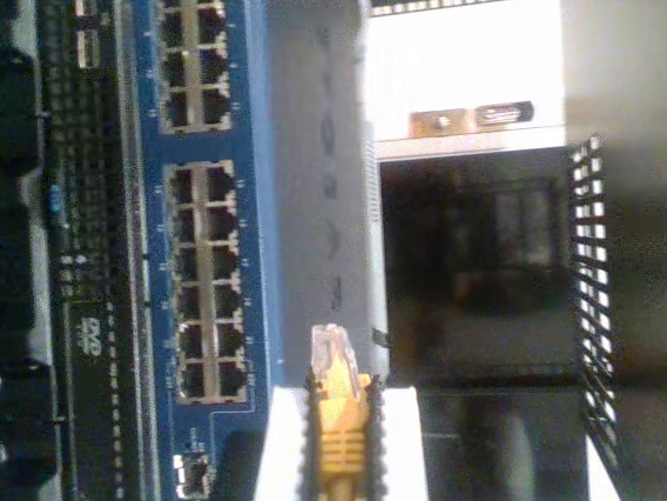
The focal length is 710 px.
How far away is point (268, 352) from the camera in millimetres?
263

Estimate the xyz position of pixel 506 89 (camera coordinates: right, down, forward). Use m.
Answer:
(0.193, -0.179, 0.797)

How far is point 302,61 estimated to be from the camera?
33.3 cm

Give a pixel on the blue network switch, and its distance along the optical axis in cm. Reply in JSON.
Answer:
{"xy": [208, 112], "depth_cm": 26.5}

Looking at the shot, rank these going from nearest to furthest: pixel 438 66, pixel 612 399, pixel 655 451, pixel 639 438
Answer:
pixel 655 451, pixel 639 438, pixel 612 399, pixel 438 66

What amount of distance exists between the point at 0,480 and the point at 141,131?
0.138 m

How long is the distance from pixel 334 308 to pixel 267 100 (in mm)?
139

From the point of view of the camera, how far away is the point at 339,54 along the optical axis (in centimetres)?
43.2

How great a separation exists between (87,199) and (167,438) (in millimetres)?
92

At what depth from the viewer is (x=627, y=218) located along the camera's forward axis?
1.293ft

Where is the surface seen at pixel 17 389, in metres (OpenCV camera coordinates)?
(-0.115, 0.051, 0.266)

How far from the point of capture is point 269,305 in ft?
0.873

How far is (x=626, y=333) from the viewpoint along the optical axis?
413 millimetres

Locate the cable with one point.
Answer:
[339,422]

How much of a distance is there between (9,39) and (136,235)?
0.269 feet

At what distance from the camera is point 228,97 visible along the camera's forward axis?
263 mm

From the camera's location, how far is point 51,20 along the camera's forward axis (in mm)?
262

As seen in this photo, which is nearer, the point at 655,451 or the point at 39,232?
the point at 39,232

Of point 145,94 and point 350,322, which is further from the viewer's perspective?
point 350,322
